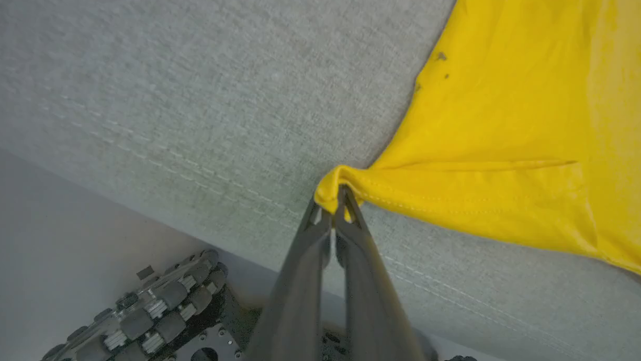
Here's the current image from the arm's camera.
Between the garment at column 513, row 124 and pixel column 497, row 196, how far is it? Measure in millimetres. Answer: Best guess: 38 mm.
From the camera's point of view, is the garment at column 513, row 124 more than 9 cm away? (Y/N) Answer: Y.
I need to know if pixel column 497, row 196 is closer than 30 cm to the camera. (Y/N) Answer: Y.
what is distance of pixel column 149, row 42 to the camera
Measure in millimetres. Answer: It's 96 mm away.
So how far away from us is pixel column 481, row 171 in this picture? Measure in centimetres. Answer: About 13.0 cm.
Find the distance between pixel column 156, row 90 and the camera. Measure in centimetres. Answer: 10.3 cm from the camera.
